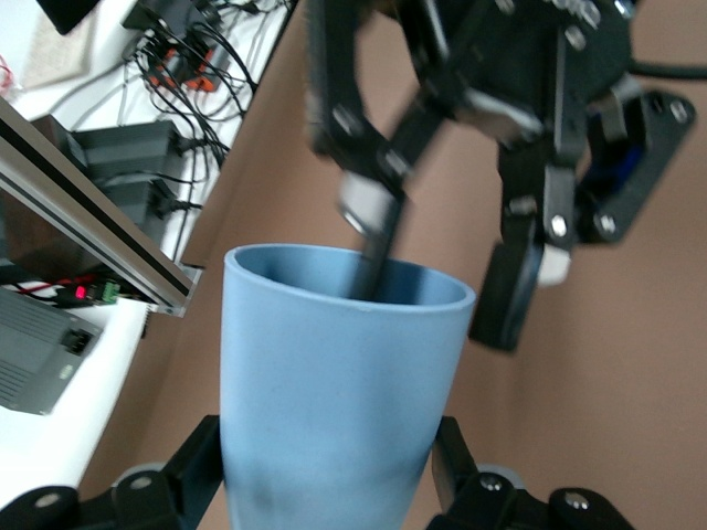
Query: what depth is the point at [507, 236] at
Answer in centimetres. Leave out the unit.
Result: 15.4
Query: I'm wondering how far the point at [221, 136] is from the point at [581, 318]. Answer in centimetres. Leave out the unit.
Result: 57.1
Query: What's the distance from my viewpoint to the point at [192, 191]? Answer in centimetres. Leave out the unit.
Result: 62.9
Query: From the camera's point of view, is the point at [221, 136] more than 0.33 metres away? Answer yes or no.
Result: yes
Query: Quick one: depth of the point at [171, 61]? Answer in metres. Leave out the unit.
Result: 0.720
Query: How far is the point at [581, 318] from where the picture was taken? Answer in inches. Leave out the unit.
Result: 19.7
